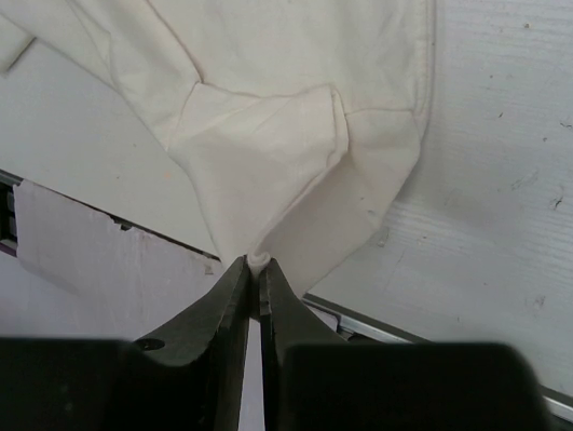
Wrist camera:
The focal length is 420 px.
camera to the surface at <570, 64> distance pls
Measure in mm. Somewhere near 205 millimeters.
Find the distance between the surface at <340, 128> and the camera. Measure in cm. It's 24.2 centimeters away.
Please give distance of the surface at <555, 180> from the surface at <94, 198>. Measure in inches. Somewhere around 14.2 inches.
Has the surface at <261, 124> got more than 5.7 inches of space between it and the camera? yes
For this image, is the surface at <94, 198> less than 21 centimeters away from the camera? no
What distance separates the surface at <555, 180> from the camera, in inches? Around 8.7 inches.
